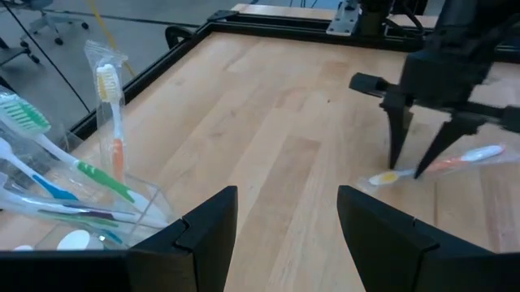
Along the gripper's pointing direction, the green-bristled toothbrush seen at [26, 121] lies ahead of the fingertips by 0.07 m.
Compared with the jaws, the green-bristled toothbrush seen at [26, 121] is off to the left.
